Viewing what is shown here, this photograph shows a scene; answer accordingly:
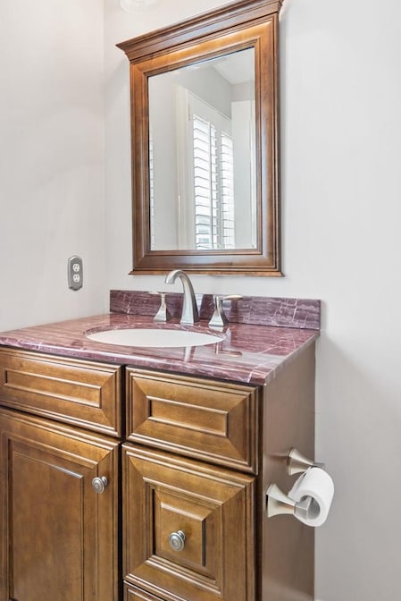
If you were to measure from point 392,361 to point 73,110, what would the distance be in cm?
142

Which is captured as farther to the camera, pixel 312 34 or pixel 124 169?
pixel 124 169

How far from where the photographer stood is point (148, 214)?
5.39 ft

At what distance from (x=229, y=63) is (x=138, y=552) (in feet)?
4.83

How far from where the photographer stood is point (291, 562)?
3.79ft

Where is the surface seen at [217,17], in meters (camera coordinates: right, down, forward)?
(0.06, -0.98, 1.39)

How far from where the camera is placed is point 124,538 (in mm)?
1042

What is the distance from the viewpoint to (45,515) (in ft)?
3.85

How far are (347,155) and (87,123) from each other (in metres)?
1.01

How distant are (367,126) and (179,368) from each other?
914 millimetres

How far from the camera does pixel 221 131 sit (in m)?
1.45

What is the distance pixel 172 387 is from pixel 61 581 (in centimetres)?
66

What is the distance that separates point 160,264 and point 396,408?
2.97ft

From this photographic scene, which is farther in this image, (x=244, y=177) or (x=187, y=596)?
(x=244, y=177)

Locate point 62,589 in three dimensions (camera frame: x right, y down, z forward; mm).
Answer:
(-366, 753, 1154)

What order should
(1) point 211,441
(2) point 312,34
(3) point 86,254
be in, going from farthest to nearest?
(3) point 86,254 → (2) point 312,34 → (1) point 211,441

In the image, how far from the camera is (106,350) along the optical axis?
1039 millimetres

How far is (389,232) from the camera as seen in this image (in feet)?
4.08

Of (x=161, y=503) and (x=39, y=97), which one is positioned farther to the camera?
(x=39, y=97)

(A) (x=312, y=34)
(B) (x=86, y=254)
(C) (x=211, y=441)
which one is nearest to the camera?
(C) (x=211, y=441)

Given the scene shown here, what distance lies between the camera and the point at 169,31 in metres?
1.49

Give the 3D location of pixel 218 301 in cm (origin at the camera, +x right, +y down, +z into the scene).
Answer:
(6, 0, 142)

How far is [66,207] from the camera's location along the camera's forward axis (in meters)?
1.56
